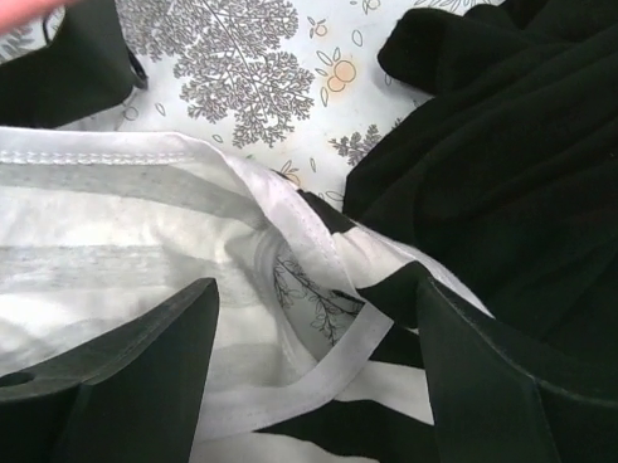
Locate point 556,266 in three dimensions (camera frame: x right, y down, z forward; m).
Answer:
(0.075, 0.010, 0.147)

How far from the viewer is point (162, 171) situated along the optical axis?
0.496 feet

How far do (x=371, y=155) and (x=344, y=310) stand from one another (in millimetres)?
67

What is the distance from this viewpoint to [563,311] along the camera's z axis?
14.7 cm

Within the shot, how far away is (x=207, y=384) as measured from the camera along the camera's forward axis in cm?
14.8

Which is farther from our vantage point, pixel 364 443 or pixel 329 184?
pixel 329 184

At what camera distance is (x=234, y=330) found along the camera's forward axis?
16.8 cm

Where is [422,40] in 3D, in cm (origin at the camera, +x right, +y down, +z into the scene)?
(4.5, -7.5, 19.3)

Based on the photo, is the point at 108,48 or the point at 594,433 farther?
the point at 108,48

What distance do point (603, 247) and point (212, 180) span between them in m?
0.120

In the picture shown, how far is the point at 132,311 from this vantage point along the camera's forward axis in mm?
156

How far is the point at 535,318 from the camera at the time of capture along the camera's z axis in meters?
0.149

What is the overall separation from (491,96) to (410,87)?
6.0 centimetres

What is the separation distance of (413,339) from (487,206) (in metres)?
0.054

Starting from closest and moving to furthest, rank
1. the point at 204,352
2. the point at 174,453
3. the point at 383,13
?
the point at 174,453, the point at 204,352, the point at 383,13

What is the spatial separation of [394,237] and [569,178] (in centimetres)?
6.0

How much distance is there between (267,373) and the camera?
161 mm

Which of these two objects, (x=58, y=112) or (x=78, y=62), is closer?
(x=78, y=62)

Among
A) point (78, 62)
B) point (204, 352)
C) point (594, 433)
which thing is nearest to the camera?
point (594, 433)

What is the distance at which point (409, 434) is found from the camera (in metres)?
0.163

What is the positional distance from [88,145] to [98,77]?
0.075 meters

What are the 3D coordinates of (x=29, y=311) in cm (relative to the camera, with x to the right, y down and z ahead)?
(-8.2, 2.3, 14.6)

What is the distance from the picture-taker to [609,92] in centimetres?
15.3
